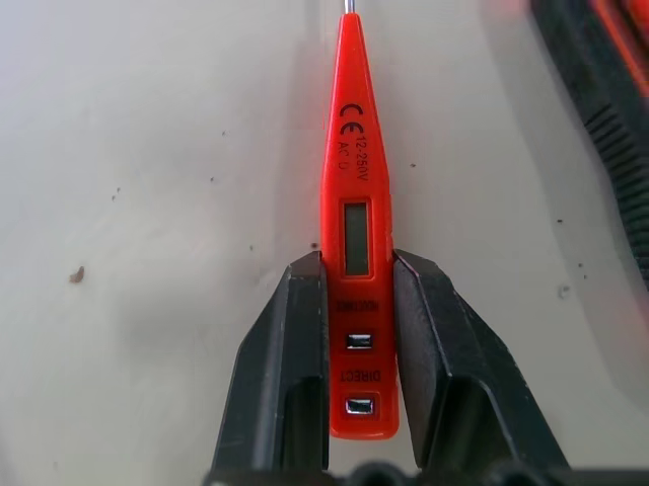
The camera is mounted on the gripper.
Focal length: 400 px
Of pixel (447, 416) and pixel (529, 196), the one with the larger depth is pixel (529, 196).
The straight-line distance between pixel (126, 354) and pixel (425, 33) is 12.1 centimetres.
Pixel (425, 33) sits 11.6 centimetres from the camera.
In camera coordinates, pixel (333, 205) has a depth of 9.2 centimetres.
